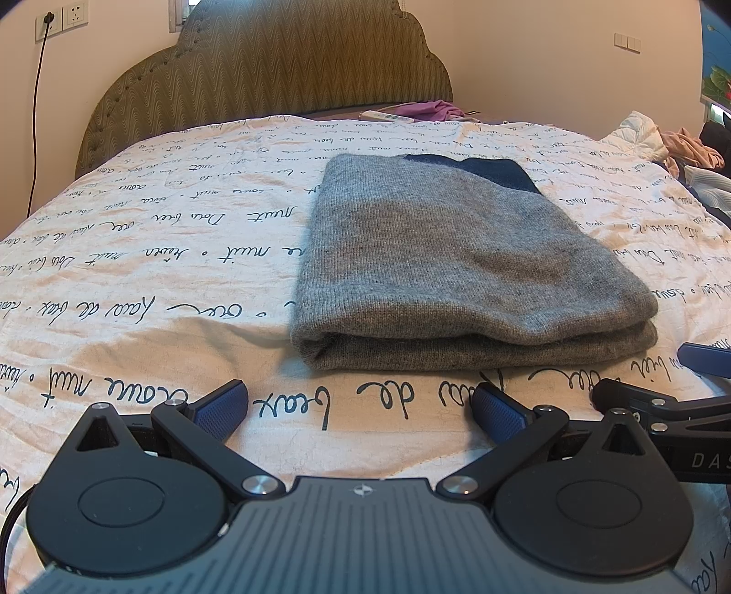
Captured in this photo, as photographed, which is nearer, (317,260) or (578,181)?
(317,260)

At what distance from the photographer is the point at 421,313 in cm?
13.3

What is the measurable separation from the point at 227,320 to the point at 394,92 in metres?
1.711

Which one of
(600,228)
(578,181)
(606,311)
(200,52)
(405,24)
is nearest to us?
(606,311)

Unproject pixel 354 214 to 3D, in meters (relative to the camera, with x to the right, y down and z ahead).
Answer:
(-0.004, -0.054, 0.191)

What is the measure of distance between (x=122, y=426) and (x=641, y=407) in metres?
0.181

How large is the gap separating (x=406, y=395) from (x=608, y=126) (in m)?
2.114

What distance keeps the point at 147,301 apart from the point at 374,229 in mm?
141

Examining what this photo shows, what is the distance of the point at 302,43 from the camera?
96.2 centimetres

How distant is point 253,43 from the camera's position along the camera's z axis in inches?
32.74

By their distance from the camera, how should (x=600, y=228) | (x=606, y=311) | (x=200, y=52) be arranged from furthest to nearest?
1. (x=200, y=52)
2. (x=600, y=228)
3. (x=606, y=311)

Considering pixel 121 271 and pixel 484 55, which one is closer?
pixel 121 271

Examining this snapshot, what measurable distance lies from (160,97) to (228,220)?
829 millimetres

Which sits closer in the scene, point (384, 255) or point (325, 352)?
point (325, 352)

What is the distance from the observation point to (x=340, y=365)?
142 millimetres

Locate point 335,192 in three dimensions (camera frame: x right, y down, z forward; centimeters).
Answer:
(-1.7, -7.6, 21.6)

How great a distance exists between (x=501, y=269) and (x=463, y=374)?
6.2 cm

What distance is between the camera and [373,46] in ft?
3.976

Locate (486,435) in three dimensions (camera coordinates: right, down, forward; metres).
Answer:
(0.050, 0.051, 0.121)

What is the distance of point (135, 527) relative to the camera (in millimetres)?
40

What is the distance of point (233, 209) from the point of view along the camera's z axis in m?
0.282

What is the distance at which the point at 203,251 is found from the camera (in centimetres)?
22.1

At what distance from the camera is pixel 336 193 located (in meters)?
0.214
